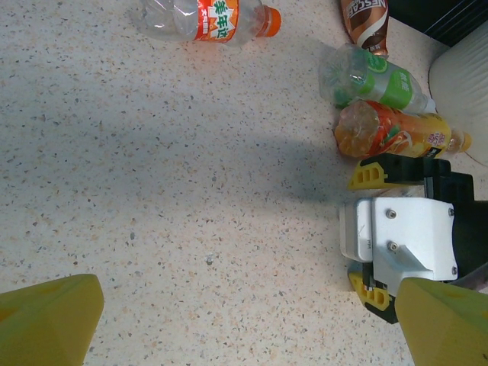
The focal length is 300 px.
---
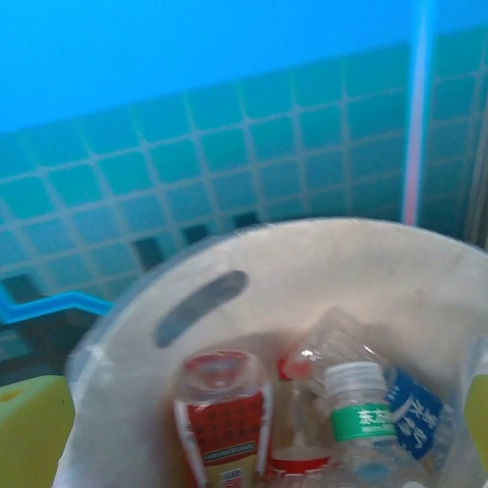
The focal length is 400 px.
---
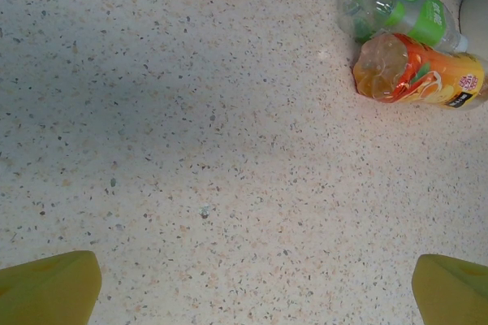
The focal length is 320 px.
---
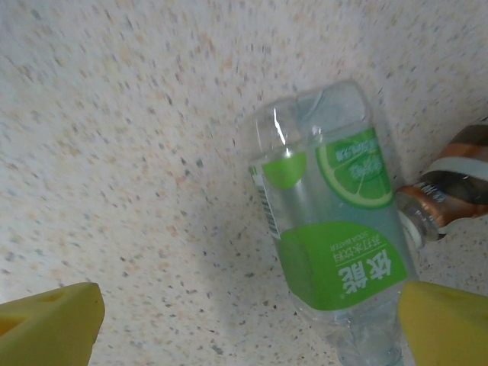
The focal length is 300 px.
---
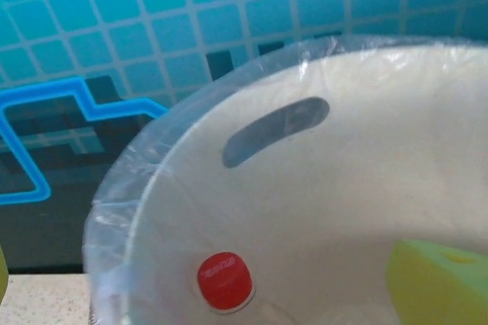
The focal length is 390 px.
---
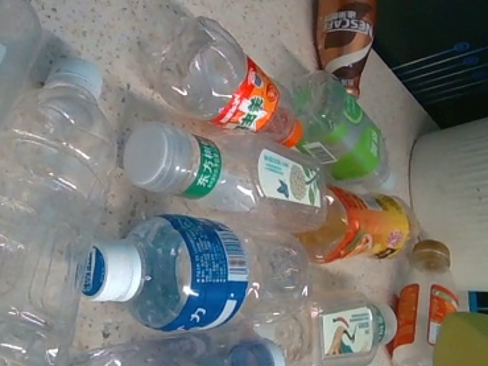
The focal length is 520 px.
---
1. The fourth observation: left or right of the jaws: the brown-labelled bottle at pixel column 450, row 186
right
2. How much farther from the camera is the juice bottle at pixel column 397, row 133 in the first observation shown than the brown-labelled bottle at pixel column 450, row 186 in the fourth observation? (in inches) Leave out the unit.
5.5
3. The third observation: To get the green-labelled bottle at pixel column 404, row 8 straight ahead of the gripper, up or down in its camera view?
up
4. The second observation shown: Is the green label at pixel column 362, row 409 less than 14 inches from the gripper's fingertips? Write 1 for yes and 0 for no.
1
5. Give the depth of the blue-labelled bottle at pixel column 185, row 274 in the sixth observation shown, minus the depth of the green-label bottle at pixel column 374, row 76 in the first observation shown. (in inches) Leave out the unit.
-2.7
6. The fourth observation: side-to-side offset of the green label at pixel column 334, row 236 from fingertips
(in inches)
right by 1.5
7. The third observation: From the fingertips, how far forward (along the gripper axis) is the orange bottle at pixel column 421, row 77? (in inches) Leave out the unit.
8.5
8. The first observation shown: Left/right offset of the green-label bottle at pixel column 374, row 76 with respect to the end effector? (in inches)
right by 5.5
